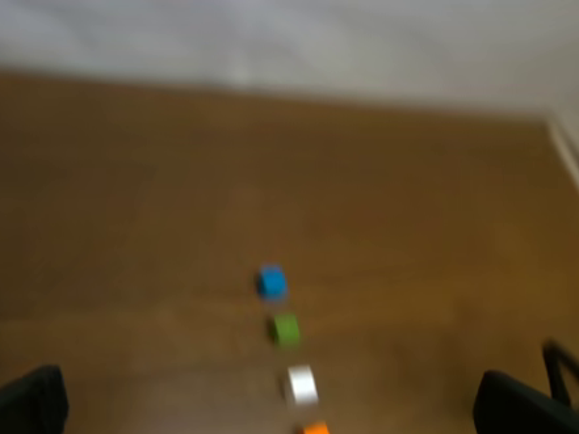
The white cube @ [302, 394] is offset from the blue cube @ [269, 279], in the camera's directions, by 3.5 centimeters to the right, 12.0 centimeters down and 5.2 centimeters back.
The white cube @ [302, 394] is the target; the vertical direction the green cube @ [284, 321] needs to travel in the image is down.
